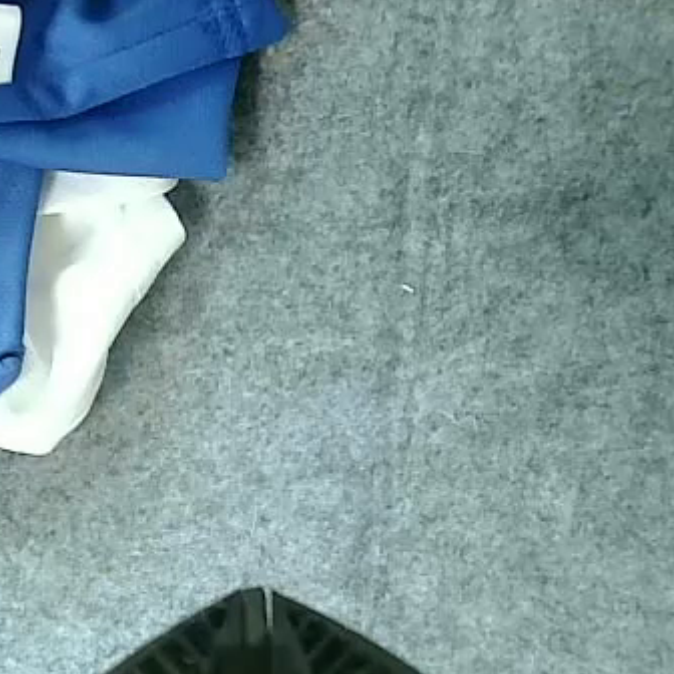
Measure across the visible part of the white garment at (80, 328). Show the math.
Real size ≈ 7.5 cm
Edge pixels: (46, 452), (124, 176)
Size in pixels = √((124 - 46)² + (452 - 176)²) = 287 px
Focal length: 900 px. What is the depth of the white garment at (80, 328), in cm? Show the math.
Depth = focal length · real size / size in pixels = 900 · 7.5 / 287 = 23.5 cm
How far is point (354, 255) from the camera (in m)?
0.24
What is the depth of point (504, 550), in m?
0.24
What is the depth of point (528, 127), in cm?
22.6
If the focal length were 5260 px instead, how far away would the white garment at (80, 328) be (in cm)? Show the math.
Depth = focal length · real size / size in pixels = 5260 · 7.5 / 287 = 137.5 cm
